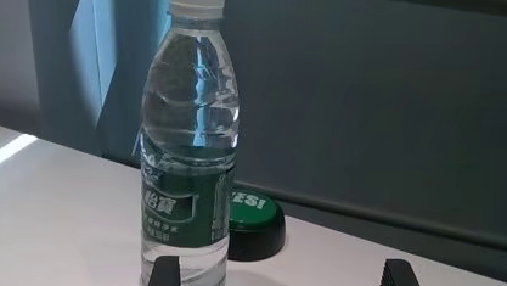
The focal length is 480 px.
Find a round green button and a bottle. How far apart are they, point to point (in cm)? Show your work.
Round green button: at (253, 209), depth ~ 43.0 cm
Bottle: at (189, 136), depth ~ 27.2 cm
Gap in the image plane ~ 5.6 cm
Depth gap = 43.0 - 27.2 = 15.8 cm
Total distance = sqrt(gap in the image plane**2 + depth gap**2) = sqrt(5.6**2 + 15.8**2) = 16.8 cm
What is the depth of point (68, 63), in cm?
70.7
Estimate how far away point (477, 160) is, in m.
0.923
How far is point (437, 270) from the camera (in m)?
0.443
